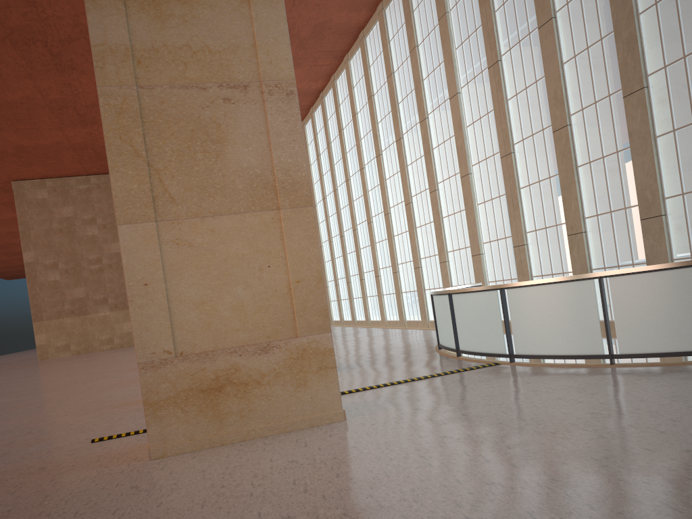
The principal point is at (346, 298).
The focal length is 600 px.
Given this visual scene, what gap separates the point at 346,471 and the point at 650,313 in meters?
6.81

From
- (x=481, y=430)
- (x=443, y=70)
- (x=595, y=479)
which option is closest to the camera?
(x=595, y=479)

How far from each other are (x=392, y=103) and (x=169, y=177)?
25525mm

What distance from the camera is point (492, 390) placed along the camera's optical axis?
1047 centimetres

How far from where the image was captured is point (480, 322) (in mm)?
14043

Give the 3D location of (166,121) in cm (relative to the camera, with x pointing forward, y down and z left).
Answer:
(915, -271, 274)

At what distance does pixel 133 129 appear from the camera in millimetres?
8976

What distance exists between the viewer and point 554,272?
21.3 meters

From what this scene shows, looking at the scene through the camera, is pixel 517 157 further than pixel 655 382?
Yes

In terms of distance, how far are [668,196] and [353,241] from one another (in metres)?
28.0

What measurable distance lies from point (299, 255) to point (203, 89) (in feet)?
9.75

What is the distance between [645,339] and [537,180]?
1193 cm

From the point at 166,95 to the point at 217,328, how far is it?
365 centimetres

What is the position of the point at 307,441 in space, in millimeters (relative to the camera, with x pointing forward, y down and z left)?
(8630, 2063, 561)

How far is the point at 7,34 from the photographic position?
29925 mm

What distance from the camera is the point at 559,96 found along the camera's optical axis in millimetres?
19498

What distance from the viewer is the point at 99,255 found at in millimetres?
59104

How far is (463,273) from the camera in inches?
1092

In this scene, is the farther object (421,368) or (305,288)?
(421,368)

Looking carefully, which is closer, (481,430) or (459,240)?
(481,430)

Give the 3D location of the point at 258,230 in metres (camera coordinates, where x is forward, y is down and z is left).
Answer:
(9.49, -1.09, 1.39)

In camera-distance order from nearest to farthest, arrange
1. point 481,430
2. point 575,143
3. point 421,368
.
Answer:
point 481,430 → point 421,368 → point 575,143

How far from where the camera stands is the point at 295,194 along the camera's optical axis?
9641 mm
